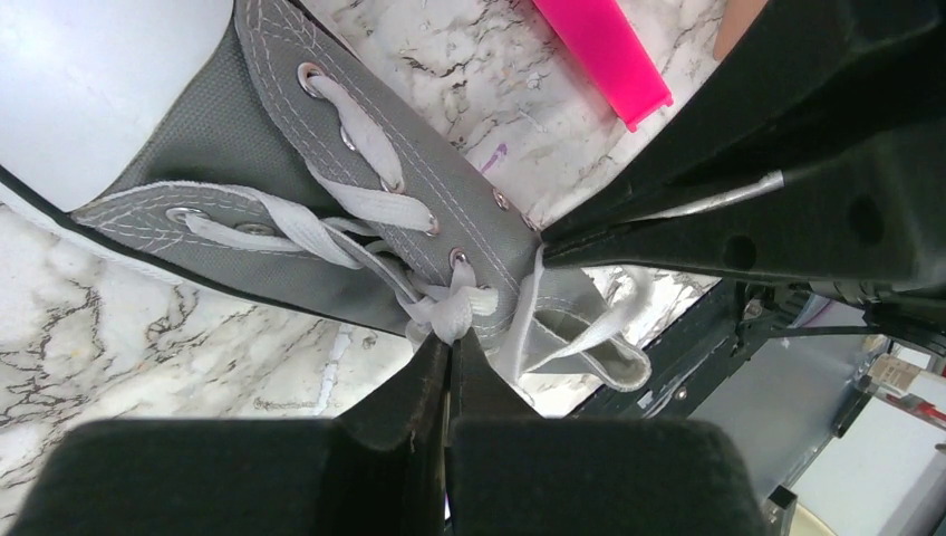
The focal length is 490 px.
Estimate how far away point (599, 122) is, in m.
0.244
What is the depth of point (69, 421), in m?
0.157
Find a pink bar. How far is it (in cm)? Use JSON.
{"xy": [589, 22], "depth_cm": 19.8}
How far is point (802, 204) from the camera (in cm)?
8.6
